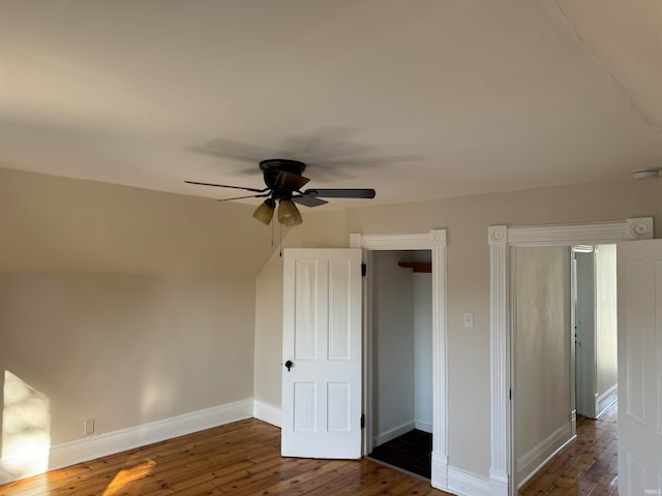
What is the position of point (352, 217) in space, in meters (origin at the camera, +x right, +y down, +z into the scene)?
(0.22, -0.31, 4.44)

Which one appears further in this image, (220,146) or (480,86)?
(220,146)

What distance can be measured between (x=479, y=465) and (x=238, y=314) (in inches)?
123

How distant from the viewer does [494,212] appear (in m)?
3.50

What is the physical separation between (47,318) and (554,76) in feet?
14.3

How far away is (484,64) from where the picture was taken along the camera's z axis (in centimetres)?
132

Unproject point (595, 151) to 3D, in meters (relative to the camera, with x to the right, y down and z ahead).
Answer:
(1.39, -0.51, 2.27)

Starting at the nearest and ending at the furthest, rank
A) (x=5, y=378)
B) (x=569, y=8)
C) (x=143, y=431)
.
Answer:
(x=569, y=8)
(x=5, y=378)
(x=143, y=431)

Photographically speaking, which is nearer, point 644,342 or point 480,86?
point 480,86

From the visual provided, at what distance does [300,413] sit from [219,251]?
6.34ft

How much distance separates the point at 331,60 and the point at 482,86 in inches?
21.5

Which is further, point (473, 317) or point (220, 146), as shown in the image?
point (473, 317)

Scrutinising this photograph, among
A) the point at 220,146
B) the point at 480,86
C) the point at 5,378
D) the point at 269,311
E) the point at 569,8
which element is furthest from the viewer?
the point at 269,311

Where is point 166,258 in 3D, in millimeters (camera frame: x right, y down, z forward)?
(-1722, 113, 4520)

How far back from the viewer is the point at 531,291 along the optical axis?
4.17 metres

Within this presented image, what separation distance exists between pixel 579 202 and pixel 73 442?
15.8ft

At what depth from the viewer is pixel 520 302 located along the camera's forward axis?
3957mm

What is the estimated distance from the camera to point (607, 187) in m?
2.97

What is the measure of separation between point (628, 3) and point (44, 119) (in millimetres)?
2104

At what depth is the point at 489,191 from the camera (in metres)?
3.48

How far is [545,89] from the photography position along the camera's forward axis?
149cm

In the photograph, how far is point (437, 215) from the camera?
384 cm

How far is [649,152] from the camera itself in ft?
7.41
